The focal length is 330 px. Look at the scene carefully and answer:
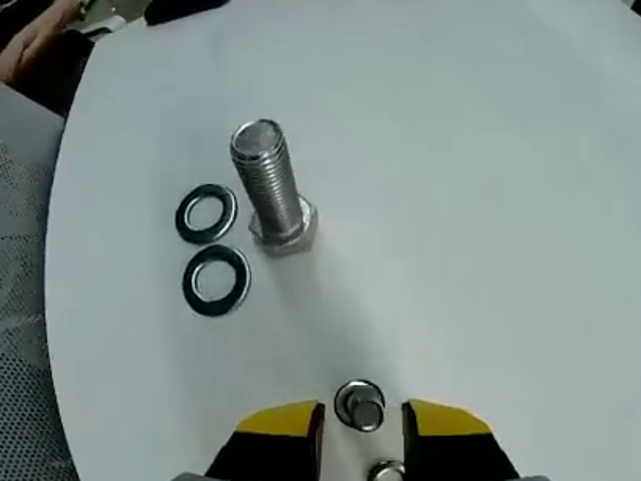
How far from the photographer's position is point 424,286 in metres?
0.15

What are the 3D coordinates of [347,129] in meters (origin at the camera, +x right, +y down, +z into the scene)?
(0.016, -0.067, 0.194)

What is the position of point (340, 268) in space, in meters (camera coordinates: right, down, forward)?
(0.009, 0.013, 0.155)

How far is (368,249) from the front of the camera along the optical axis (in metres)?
0.16

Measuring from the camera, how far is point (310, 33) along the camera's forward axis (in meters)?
0.25

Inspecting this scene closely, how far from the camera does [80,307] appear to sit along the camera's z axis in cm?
15.4

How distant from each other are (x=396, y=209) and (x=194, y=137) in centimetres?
13.7

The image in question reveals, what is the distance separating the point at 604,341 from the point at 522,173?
11.2 cm

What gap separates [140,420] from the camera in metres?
0.13

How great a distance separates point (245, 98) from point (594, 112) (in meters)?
0.29

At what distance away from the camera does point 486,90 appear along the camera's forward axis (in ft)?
0.69

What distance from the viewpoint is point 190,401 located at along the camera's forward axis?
13.1 centimetres

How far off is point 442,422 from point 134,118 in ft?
0.90

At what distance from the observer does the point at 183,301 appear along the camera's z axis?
6.01 inches

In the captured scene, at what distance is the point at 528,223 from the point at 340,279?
0.361 ft

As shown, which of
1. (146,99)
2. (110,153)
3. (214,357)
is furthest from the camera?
(146,99)

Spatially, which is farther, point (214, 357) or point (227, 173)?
point (227, 173)

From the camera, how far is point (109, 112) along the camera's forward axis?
0.753ft

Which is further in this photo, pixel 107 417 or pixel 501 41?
pixel 501 41

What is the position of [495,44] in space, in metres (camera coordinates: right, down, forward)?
(0.159, -0.188, 0.242)

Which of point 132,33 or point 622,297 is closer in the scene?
point 622,297

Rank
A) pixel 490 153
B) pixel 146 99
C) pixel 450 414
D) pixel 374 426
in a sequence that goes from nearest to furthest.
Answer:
pixel 450 414
pixel 374 426
pixel 490 153
pixel 146 99

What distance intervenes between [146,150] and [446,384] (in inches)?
8.93
